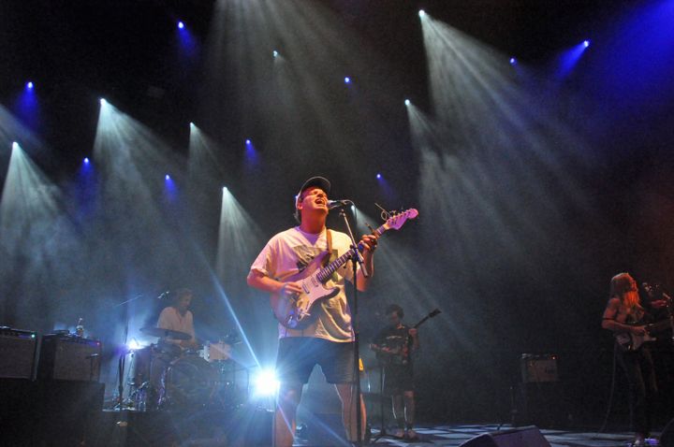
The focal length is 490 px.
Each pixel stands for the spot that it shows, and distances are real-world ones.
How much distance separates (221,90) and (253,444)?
7.63 m

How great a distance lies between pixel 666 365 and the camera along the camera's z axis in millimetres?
8398

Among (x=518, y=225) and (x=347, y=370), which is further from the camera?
(x=518, y=225)

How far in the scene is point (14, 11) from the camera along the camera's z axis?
8984 millimetres

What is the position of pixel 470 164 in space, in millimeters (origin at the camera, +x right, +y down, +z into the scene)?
(3073, -1369, 11234)

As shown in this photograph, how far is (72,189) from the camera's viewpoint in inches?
426

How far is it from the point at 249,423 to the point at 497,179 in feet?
24.6

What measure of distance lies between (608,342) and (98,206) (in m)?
11.1

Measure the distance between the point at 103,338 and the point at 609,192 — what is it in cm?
1110

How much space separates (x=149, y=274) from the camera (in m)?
11.3

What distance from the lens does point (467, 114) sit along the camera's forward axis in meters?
10.9

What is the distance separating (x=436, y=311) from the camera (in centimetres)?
766

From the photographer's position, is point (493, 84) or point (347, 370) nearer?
point (347, 370)

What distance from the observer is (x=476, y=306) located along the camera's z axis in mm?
11289

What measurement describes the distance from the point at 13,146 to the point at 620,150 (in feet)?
41.5

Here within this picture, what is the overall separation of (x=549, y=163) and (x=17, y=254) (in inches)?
448

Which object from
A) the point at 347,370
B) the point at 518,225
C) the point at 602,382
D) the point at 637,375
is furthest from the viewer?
the point at 518,225

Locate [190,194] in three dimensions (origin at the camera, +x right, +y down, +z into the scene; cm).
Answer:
(-357, -70, 1188)

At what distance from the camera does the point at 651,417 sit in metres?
5.48

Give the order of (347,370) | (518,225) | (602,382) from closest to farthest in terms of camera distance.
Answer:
(347,370)
(602,382)
(518,225)

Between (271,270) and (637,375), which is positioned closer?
(271,270)

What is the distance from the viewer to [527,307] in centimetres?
1063

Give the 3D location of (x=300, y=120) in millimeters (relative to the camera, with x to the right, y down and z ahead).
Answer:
(-852, -2444, 11523)
